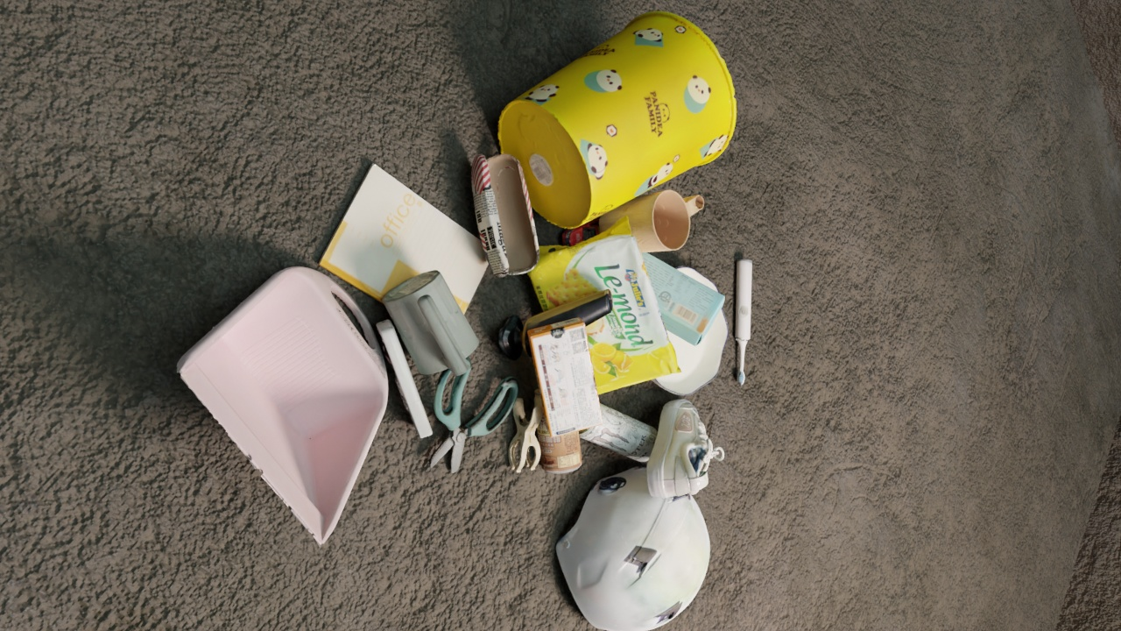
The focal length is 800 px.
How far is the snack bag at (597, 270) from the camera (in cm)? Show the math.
Endpoints: (578, 243), (629, 386)
True size: about 21.5 cm
Size in the image = sqrt((629 - 578)^2 + (386 - 243)^2) = 152 px
Distance from the camera = focal length * true size / size in the image = 800 * 21.5 / 152 = 113.2 cm
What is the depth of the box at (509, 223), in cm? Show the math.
Endpoints: (493, 156), (515, 275)
True size: about 15.9 cm
Size in the image = sqrt((515 - 493)^2 + (275 - 156)^2) = 121 px
Distance from the camera = focal length * true size / size in the image = 800 * 15.9 / 121 = 105.1 cm
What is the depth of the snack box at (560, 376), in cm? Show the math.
Endpoints: (556, 323), (578, 431)
True size: about 14.7 cm
Size in the image = sqrt((578 - 556)^2 + (431 - 323)^2) = 110 px
Distance from the camera = focal length * true size / size in the image = 800 * 14.7 / 110 = 106.9 cm
